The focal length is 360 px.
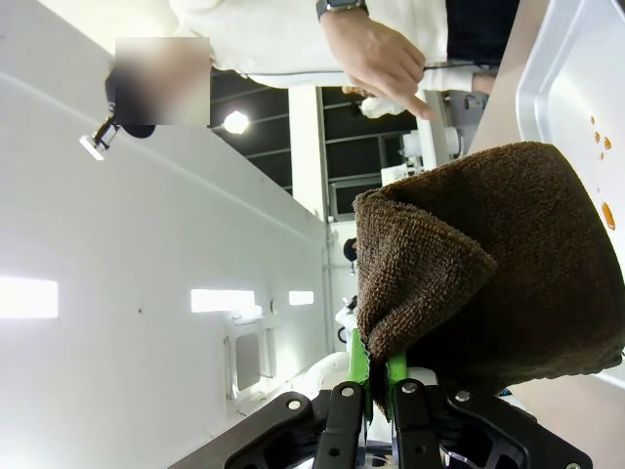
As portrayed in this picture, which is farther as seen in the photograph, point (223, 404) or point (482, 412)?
point (223, 404)

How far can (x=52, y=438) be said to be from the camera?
4.017ft

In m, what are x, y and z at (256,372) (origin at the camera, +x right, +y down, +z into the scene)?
(-0.513, 1.277, 3.398)

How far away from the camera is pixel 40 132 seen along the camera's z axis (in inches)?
53.01

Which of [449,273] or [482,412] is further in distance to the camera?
[449,273]

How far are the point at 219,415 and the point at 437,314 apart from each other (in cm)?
302.9

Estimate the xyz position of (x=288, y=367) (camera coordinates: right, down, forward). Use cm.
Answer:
(-23.2, 149.7, 418.0)

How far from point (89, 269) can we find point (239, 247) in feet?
6.066

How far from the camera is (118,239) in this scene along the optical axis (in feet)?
6.327

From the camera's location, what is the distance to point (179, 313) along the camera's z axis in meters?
2.434

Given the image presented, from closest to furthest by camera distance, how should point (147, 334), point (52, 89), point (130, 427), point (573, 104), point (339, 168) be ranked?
1. point (573, 104)
2. point (52, 89)
3. point (130, 427)
4. point (147, 334)
5. point (339, 168)

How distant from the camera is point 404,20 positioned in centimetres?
54.5

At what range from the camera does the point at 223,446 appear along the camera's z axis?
80 mm

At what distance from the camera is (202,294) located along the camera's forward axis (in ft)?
9.038

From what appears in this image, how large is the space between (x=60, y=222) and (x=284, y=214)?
3428mm

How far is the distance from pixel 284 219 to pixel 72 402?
3.648 metres

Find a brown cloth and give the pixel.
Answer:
(489, 264)

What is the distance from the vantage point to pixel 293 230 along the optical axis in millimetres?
5068
